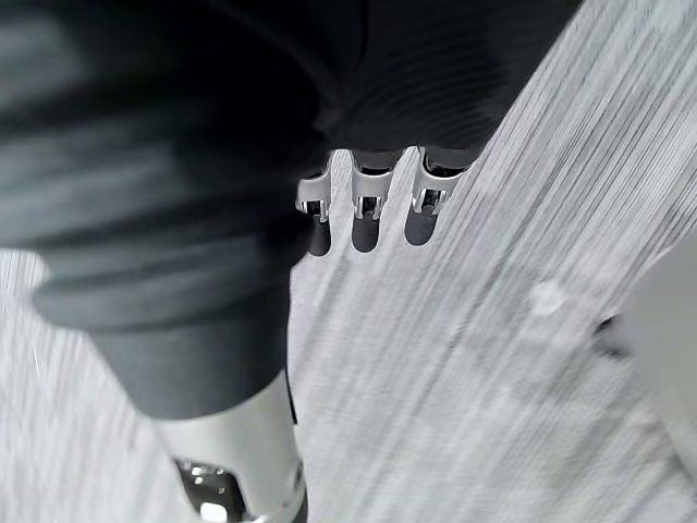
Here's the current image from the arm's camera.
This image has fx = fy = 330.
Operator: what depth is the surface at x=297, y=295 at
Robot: It's 74.5 centimetres away.
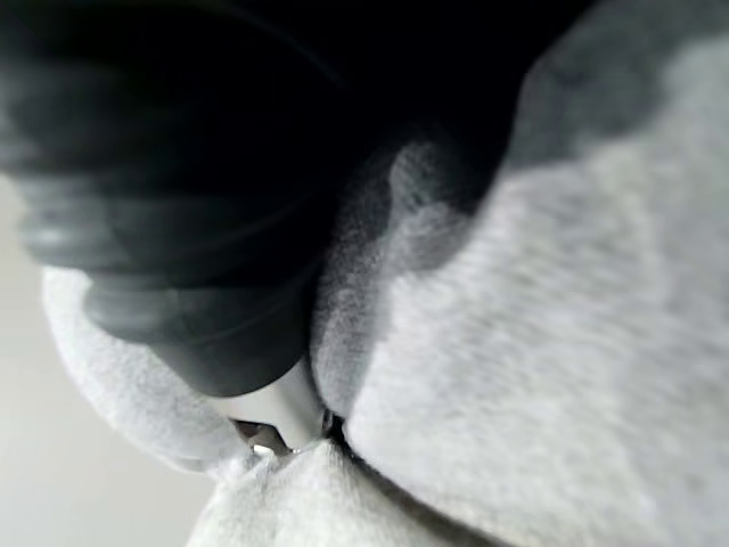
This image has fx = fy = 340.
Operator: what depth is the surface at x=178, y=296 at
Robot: It's 5.9 centimetres away.
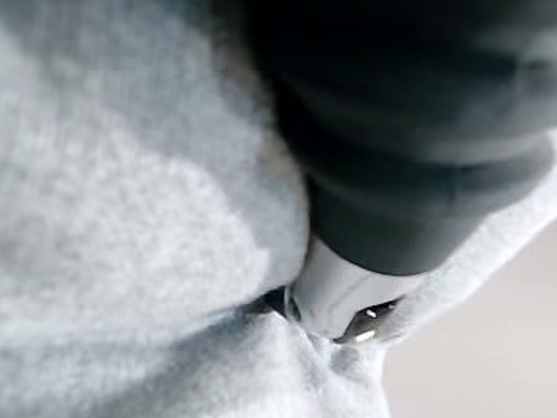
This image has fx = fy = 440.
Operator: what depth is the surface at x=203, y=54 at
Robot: It's 6.3 centimetres away.
